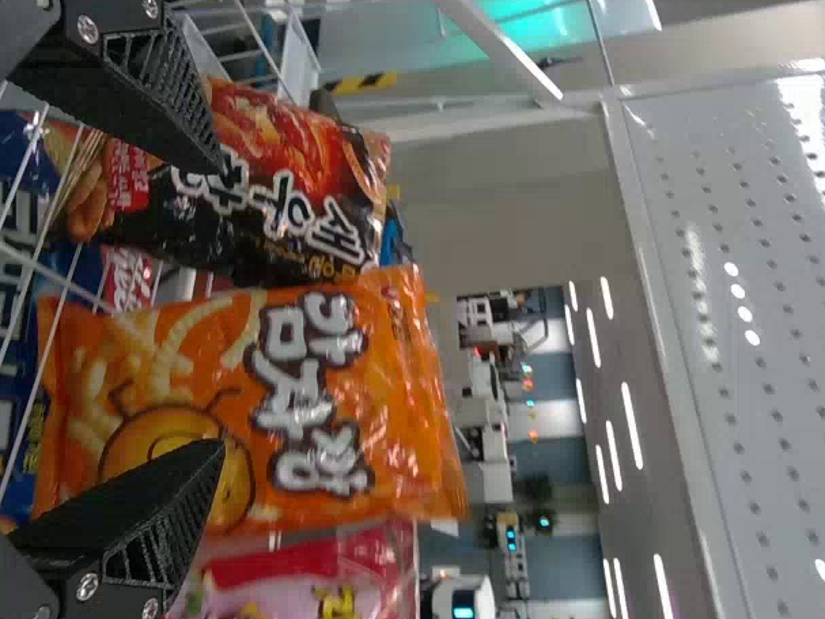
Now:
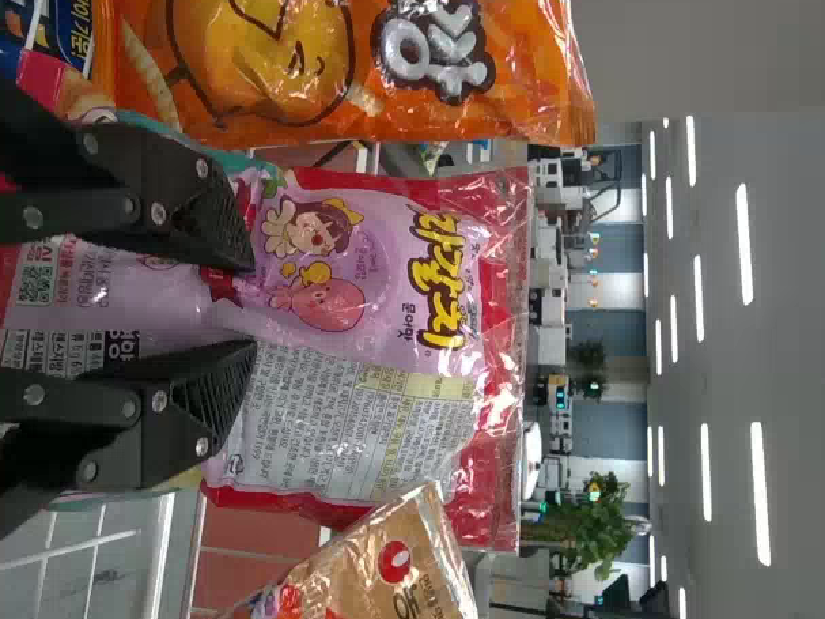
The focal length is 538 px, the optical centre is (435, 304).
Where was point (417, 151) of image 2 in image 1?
hidden
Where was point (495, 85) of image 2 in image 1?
[376, 485]
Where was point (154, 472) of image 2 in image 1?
out of view
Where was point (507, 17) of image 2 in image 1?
[382, 432]
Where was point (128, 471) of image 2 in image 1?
out of view
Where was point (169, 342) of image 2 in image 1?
out of view
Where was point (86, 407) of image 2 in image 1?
on the gripper
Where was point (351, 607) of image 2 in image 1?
out of view
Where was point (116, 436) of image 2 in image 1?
on the gripper
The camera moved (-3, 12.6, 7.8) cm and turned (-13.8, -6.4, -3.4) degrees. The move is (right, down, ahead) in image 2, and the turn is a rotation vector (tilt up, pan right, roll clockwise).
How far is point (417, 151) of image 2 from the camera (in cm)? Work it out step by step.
In image 1: hidden, so can't triangulate
Depth ≈ 120.8 cm
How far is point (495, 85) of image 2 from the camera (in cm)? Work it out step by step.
In image 1: (376, 485)
Lens distortion: small
Without the rotation = (376, 485) rotated by (13.8, 6.4, 3.4) degrees = (432, 347)
Shift in y = 347 − 85 = 262 px
Pixels from centre = 347 − 304 = 43 px
Depth = (focal length × move down − pixels from centre × move ahead) ÷ shift = (538 × 12.6 − 43 × 7.8) ÷ 262 = (6778.8 − 335.4) ÷ 262 = 6443.4 ÷ 262 = 24.6 cm
